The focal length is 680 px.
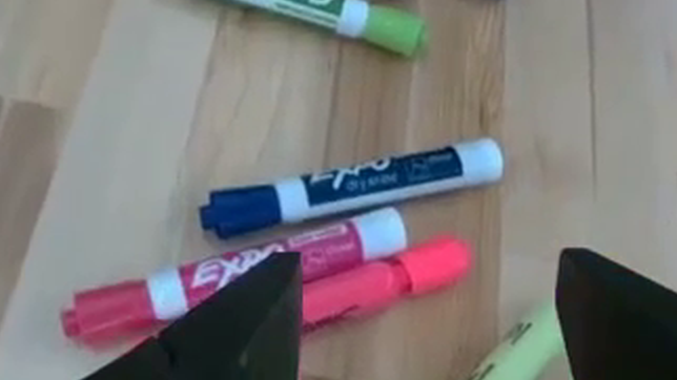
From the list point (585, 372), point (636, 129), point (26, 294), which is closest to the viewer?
point (585, 372)

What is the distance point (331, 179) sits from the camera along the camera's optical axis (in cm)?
25.7

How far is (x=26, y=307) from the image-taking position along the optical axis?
237 millimetres

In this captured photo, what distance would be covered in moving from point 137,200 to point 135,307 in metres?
0.046

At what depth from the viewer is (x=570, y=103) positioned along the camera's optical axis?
31.3 centimetres

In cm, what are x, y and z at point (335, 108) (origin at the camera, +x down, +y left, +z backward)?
(-3.5, 0.1, -28.9)

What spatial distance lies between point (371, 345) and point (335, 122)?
93mm

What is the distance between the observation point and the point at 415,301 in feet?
0.861

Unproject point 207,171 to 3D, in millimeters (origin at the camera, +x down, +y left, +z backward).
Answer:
(-8, 51, -267)

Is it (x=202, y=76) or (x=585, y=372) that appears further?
(x=202, y=76)

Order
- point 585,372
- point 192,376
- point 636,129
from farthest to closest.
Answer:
point 636,129 → point 585,372 → point 192,376

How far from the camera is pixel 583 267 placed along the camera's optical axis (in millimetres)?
97

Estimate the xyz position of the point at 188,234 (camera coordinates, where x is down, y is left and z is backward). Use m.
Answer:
(0.016, 0.055, -0.257)

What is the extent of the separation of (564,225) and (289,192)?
0.397 feet

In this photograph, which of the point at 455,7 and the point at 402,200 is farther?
the point at 455,7

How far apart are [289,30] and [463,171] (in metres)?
0.100

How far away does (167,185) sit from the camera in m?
0.262

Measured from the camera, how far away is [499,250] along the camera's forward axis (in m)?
0.278

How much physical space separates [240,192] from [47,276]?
0.072 metres

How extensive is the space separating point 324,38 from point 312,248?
0.341 ft

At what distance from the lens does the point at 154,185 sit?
0.857 feet

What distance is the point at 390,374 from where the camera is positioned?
0.250 meters

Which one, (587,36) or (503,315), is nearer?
(503,315)
